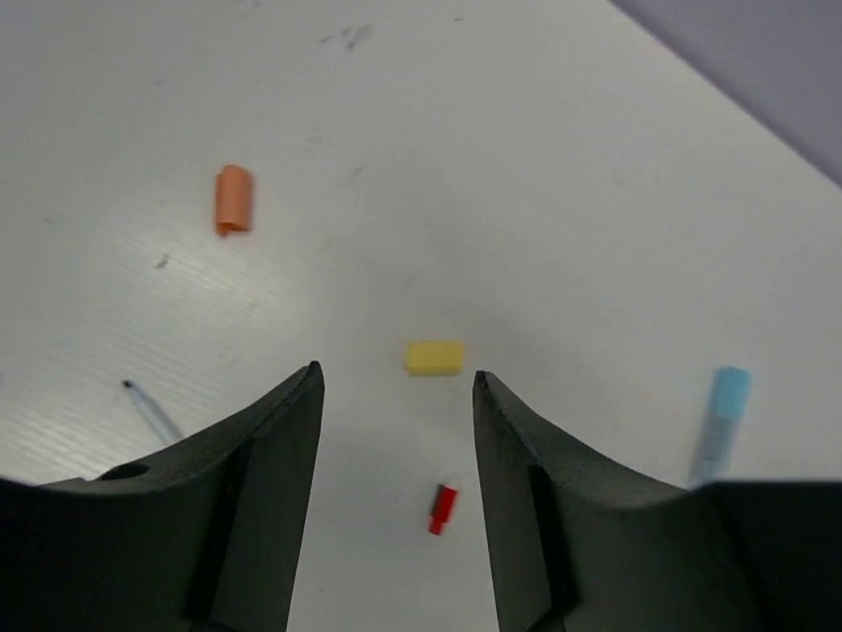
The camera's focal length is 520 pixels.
Rotating the picture 90 degrees counterclockwise, which would sit farther left, the orange marker located at (234, 184) or the light-blue marker located at (732, 385)?
A: the light-blue marker B: the orange marker
Answer: B: the orange marker
If this photo were rotated a quarter turn counterclockwise, would the yellow marker located at (428, 356) end up below or above the light-blue marker located at (732, 385)?
A: below B: above
Answer: A: below
To bring the light-blue marker located at (732, 385) into the middle of the view after focusing on the yellow marker located at (428, 356), should I tell the operator to pan left or right?
A: right B: left
Answer: A: right
